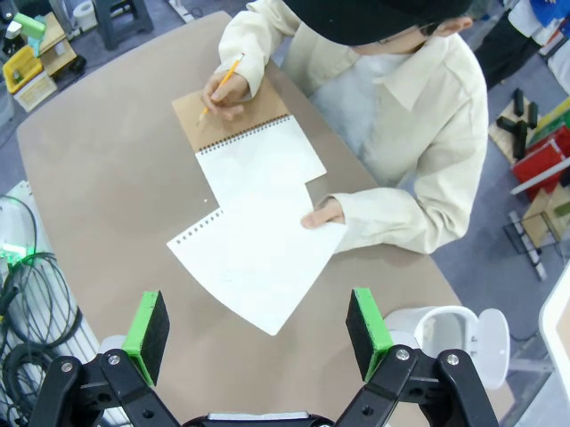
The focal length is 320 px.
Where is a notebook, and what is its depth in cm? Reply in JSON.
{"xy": [260, 147], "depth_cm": 59.7}
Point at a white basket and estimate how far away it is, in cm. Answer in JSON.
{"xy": [40, 86], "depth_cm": 140.5}
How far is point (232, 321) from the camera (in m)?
0.511
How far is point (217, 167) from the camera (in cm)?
57.6
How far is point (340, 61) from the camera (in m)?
0.560
